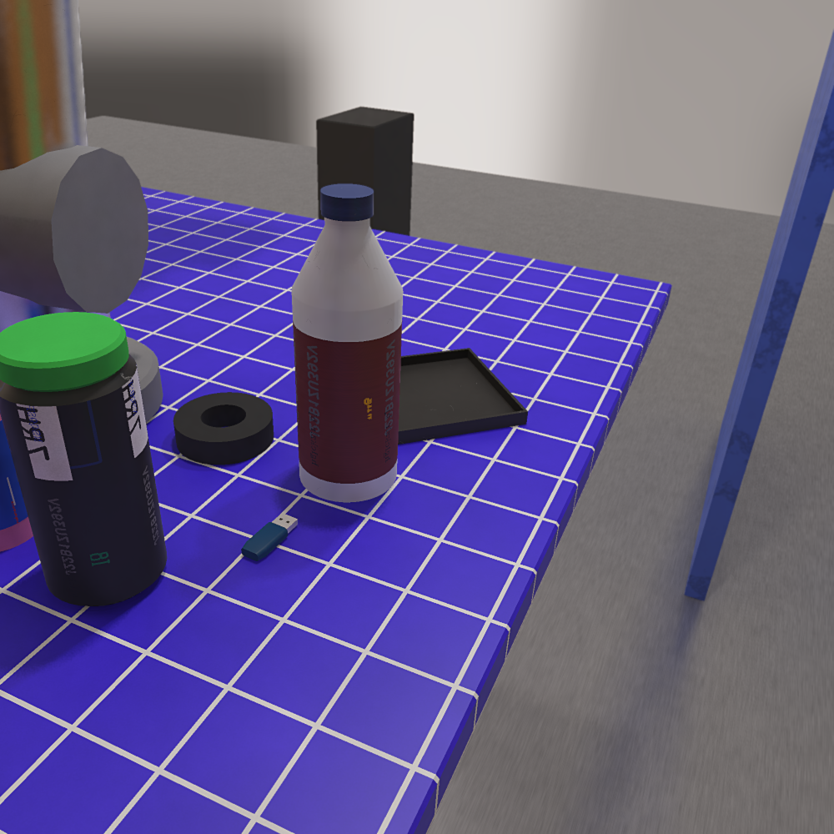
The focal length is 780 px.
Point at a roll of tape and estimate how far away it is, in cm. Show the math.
Position in the image: (223, 439)
Opposite edges: (175, 432), (273, 424)
Size in the image = √((273 - 175)² + (432 - 424)²) = 98 px
True size ≈ 6.7 cm
Depth = focal length × true size / size in the image = 780 × 6.7 / 98 = 53.3 cm
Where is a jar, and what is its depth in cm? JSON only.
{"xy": [82, 455], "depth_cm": 37.0}
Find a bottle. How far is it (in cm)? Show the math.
Position in the image: (347, 354)
Opposite edges: (347, 183), (347, 501)
Size in the image = 501 - 183 = 318 px
True size ≈ 19.9 cm
Depth = focal length × true size / size in the image = 780 × 19.9 / 318 = 48.8 cm
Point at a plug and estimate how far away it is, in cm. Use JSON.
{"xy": [268, 537], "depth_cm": 46.8}
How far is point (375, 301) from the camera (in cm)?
44.8
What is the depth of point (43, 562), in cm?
41.1
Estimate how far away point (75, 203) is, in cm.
48.0
